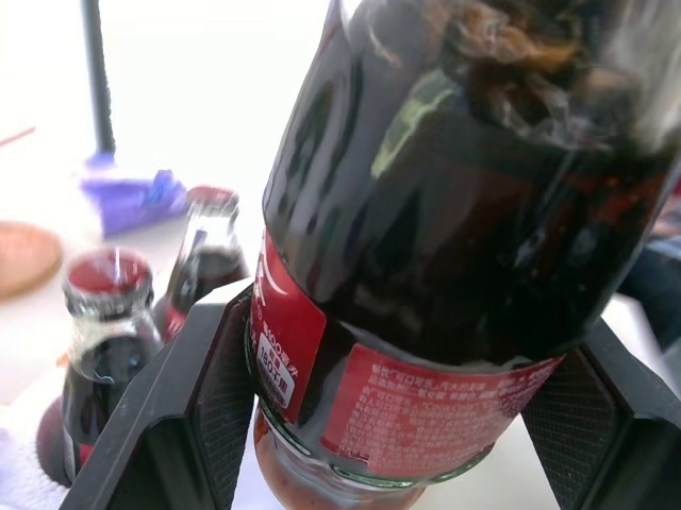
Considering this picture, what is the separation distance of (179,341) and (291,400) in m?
0.020

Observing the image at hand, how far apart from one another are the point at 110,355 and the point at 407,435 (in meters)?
0.155

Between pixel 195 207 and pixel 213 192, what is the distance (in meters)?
0.013

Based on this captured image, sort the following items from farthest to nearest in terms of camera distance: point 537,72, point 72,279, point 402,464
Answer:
point 72,279, point 402,464, point 537,72

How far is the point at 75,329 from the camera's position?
0.170m

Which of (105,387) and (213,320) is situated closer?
(213,320)

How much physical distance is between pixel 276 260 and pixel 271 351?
1.5cm

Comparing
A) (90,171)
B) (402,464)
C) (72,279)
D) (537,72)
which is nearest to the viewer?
(537,72)

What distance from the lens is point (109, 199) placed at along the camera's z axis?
462 mm

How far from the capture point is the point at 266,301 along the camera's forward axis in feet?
0.208

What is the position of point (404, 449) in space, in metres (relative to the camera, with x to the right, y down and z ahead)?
(0.010, 0.029, 0.063)

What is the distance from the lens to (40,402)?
210 millimetres

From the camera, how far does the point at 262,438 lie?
0.267 ft

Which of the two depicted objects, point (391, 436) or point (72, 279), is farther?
point (72, 279)

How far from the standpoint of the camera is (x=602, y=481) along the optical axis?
6.1cm

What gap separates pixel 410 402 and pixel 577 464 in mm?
31

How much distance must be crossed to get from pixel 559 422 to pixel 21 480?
0.221 m

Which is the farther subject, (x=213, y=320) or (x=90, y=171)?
(x=90, y=171)

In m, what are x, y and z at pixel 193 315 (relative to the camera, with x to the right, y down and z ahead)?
(-0.026, 0.010, 0.073)

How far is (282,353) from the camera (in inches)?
2.49

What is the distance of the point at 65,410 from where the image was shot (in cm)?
18.2

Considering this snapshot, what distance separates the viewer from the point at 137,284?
17.3cm

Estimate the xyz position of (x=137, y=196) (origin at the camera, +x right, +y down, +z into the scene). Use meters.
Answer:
(-0.233, -0.069, 0.481)
